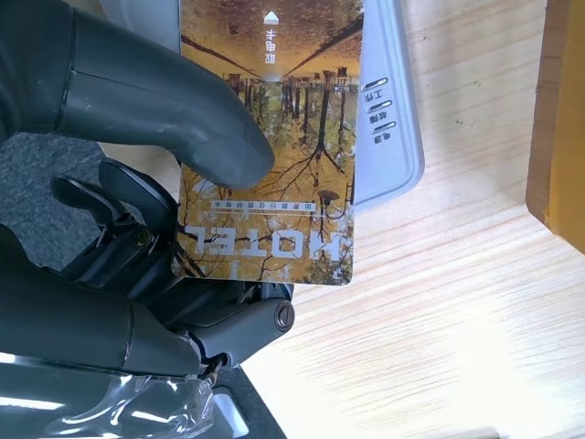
Q: The surface at (344, 310) — depth?
a: 238 millimetres b: 353 millimetres c: 775 millimetres d: 523 millimetres
A: a: 238 millimetres
Q: Guess how far the surface at (366, 341) is from the lens.
a: 165 millimetres b: 384 millimetres c: 251 millimetres
A: c: 251 millimetres
Q: What's farther from the viewpoint: the surface at (519, 264) or the surface at (335, 69)?
a: the surface at (335, 69) b: the surface at (519, 264)
A: b: the surface at (519, 264)
Q: What's the depth to the surface at (377, 309)?
a: 126 millimetres b: 240 millimetres
A: b: 240 millimetres
Q: What's the z-distance of the surface at (476, 397) from the camera?
a: 403 millimetres b: 283 millimetres
A: b: 283 millimetres
Q: Give me the range from the camera to the surface at (334, 374).
a: 135 millimetres b: 262 millimetres c: 510 millimetres d: 69 millimetres
A: b: 262 millimetres
